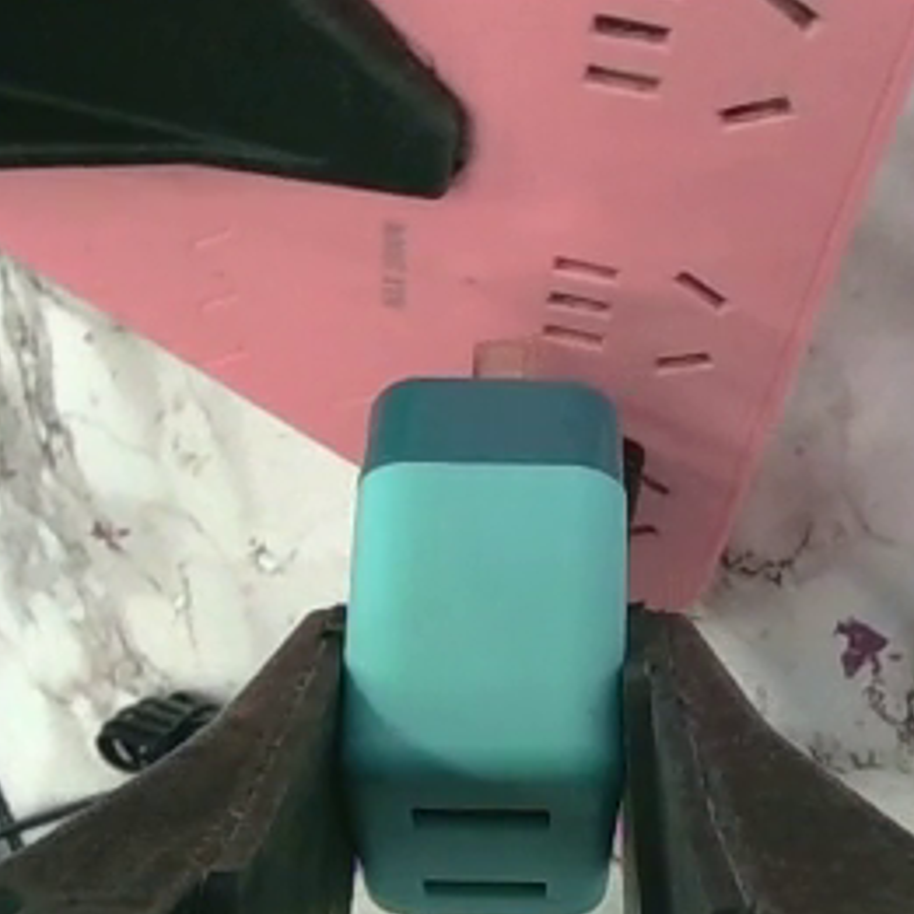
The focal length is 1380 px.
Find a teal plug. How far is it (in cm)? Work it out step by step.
Pixel: (485, 611)
Edge pixels: (346, 646), (626, 653)
Size in pixels = √((626 − 346)² + (653 − 646)²) = 280 px
True size ≈ 2.5 cm
Depth = focal length × true size / size in pixels = 1380 × 2.5 / 280 = 12.3 cm
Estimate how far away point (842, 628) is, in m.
0.227
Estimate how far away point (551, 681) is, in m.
0.121
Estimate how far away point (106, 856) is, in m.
0.083
